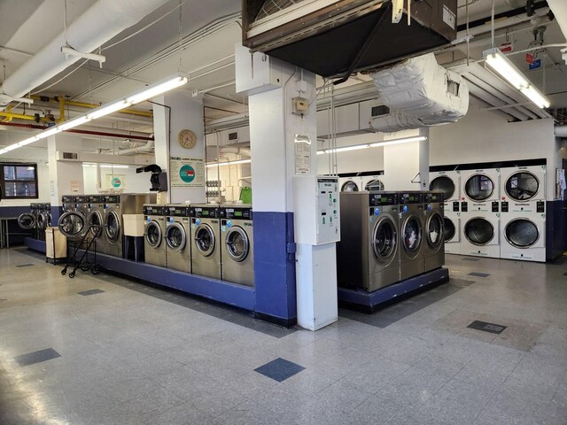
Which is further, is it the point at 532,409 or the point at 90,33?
the point at 90,33

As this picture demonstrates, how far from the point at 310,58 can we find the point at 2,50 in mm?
4957

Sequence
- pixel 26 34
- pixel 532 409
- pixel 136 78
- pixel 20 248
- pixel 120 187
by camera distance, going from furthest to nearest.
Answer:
pixel 120 187 → pixel 20 248 → pixel 136 78 → pixel 26 34 → pixel 532 409

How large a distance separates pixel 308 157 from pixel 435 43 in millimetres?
1694

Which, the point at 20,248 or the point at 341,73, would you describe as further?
the point at 20,248

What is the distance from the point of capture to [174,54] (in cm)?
590

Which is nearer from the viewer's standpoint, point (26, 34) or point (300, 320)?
point (300, 320)

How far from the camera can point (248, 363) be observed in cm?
327

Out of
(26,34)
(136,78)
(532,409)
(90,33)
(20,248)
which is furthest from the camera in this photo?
(20,248)

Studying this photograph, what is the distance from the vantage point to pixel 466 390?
276 centimetres

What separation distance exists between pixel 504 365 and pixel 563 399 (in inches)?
21.7

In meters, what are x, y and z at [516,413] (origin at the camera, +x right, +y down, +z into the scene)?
(1.55, 1.33, 2.46)

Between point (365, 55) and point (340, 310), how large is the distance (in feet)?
9.96

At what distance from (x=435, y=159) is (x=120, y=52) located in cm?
741

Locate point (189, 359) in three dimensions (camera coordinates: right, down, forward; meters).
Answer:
(-0.85, 1.33, 3.36)

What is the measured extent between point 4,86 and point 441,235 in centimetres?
729

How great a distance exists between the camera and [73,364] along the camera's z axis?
331cm

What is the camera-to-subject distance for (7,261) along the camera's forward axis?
29.8 feet

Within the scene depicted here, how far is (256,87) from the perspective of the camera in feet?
13.3

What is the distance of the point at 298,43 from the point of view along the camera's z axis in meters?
3.35

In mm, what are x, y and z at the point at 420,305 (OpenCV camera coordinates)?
(1819, 1242, 4941)

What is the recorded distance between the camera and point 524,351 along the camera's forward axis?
343cm

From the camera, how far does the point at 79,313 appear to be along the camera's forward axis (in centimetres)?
479
